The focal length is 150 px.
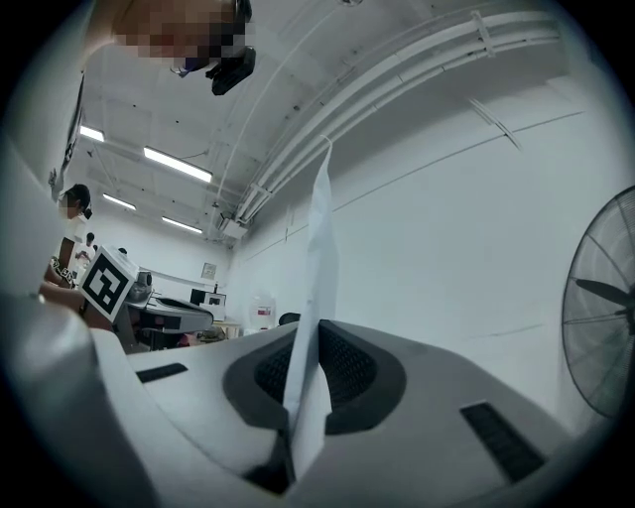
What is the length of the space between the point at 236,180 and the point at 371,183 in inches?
134.36

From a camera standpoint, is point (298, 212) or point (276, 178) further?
point (298, 212)

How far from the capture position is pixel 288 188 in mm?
2895

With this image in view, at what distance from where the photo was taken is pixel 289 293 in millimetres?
1761

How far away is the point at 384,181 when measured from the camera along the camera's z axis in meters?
1.123

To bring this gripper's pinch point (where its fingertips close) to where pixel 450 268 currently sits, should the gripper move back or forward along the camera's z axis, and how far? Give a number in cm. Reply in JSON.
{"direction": "forward", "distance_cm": 53.2}

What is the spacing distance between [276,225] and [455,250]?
2.656 metres

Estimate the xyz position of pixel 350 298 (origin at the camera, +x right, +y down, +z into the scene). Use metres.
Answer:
(0.239, 0.355, 1.084)

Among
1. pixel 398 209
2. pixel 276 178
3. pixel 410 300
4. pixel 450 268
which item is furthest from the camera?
pixel 276 178

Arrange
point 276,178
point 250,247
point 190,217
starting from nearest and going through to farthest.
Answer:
point 276,178
point 250,247
point 190,217

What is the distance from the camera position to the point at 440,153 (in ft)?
2.574

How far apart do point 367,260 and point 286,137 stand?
2335 mm

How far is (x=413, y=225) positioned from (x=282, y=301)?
5.440 ft

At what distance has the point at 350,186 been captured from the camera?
144.2 centimetres

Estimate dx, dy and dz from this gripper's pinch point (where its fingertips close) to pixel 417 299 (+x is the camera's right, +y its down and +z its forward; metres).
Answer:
(0.557, 0.218, 0.627)

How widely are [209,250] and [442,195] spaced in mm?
7447

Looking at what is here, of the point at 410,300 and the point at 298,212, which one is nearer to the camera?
the point at 410,300

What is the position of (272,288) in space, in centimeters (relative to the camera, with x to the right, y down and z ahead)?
(-69.5, 56.1, 216.0)

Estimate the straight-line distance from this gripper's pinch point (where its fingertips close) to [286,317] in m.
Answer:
1.547

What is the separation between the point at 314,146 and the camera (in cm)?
141.4

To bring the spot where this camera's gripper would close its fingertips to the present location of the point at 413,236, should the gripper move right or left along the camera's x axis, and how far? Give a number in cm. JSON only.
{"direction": "right", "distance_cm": 59.6}

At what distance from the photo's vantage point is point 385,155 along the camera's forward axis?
118.5 cm

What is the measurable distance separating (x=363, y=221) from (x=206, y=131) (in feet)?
10.631

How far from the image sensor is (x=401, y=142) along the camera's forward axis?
1072 mm

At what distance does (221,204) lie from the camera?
3.698 m

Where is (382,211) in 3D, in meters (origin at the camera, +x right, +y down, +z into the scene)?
(0.484, -0.297, 1.075)

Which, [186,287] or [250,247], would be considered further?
[186,287]
